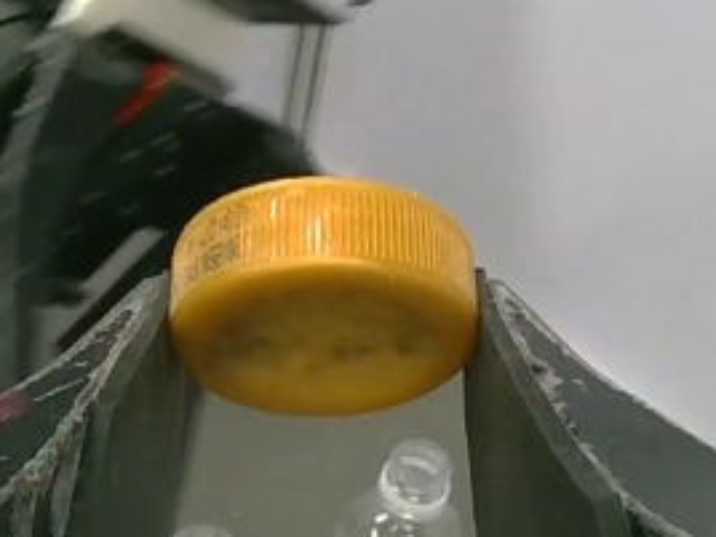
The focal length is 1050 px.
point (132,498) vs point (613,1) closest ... point (132,498)
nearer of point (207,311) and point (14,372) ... point (207,311)
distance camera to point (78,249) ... 12.4 inches
